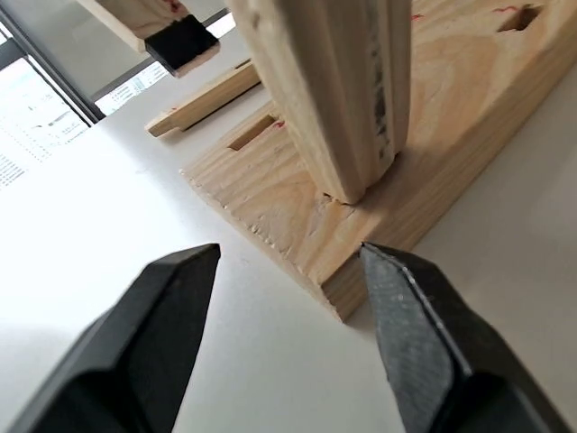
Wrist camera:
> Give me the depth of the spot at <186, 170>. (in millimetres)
176mm, roughly.
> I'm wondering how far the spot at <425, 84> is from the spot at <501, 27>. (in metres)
About 0.061m.
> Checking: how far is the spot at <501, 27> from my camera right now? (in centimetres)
Approximately 14.8cm.
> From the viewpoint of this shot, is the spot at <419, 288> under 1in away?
no
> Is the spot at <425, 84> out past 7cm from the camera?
yes
